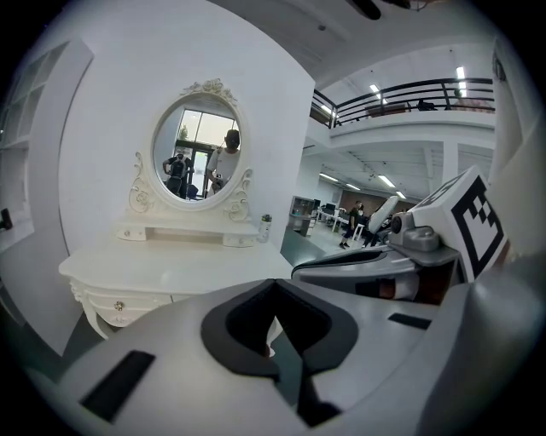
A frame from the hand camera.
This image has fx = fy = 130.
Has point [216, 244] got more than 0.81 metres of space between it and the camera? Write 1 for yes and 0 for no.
0
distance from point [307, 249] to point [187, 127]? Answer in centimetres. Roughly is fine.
Around 293 centimetres
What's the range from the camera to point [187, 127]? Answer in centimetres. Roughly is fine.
Around 50 centimetres
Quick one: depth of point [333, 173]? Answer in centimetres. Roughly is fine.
Around 463 centimetres
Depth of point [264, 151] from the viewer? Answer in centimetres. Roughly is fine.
Around 69 centimetres
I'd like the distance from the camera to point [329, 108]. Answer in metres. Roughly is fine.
Around 2.52 metres
